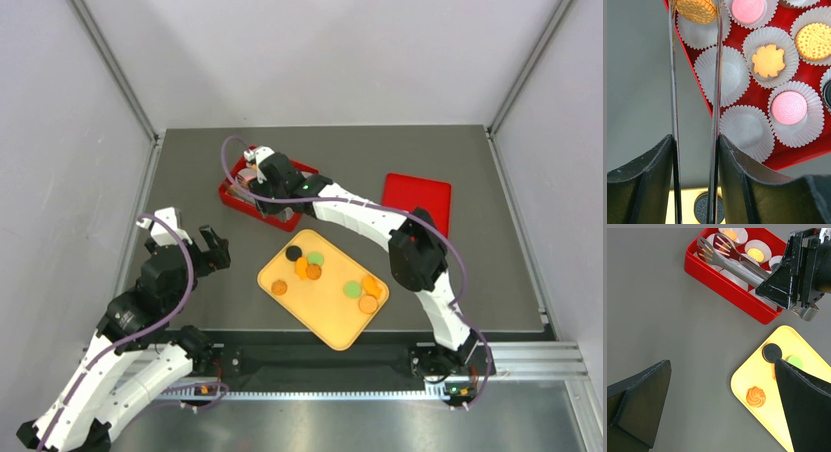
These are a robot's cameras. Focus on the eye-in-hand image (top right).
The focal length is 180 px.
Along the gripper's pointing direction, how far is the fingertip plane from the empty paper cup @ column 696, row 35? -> 0.155 meters.
